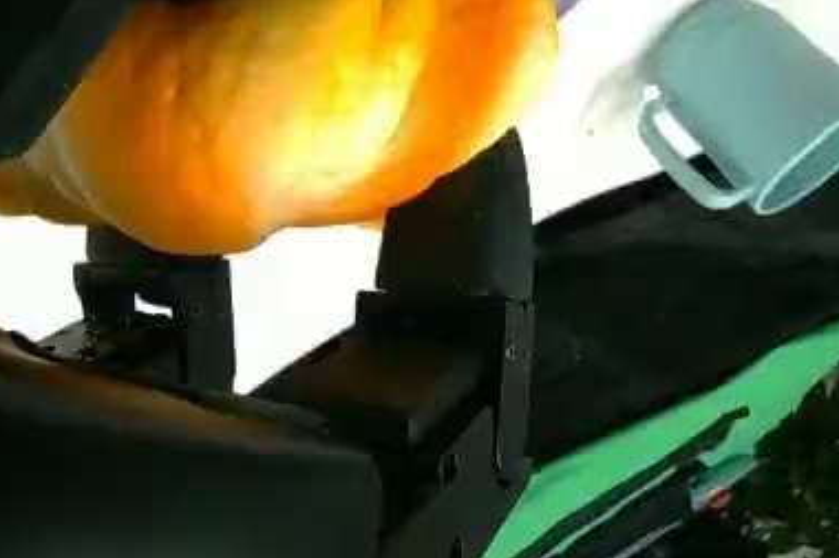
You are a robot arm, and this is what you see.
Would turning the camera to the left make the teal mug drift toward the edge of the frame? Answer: Yes.
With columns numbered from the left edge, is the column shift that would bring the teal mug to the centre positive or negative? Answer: Negative.
